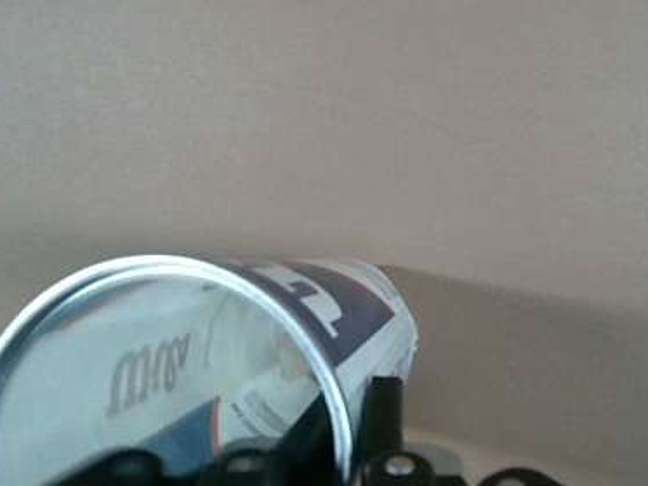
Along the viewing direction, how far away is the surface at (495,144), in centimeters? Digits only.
30.7
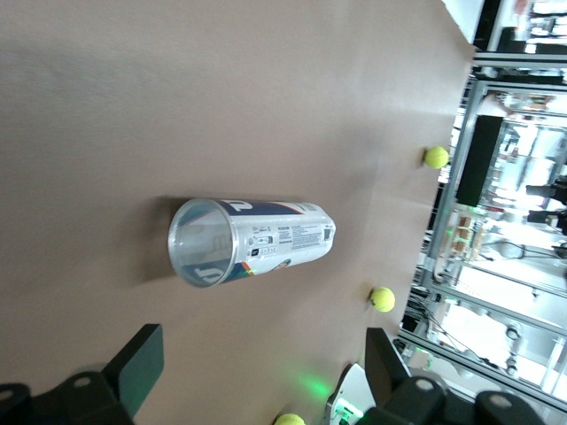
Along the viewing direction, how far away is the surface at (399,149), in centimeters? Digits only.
79.8
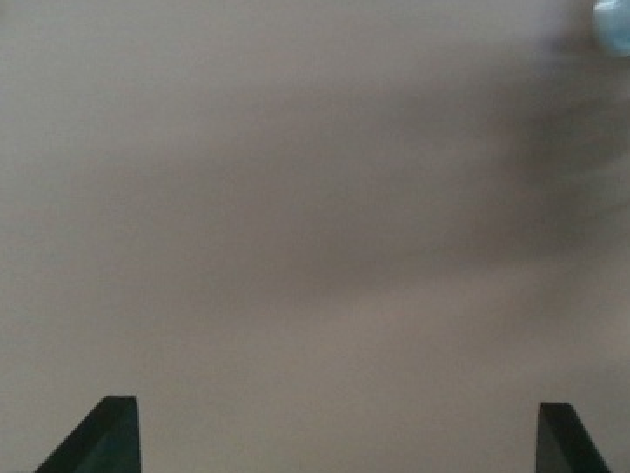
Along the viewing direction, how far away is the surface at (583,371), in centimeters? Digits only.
68.0
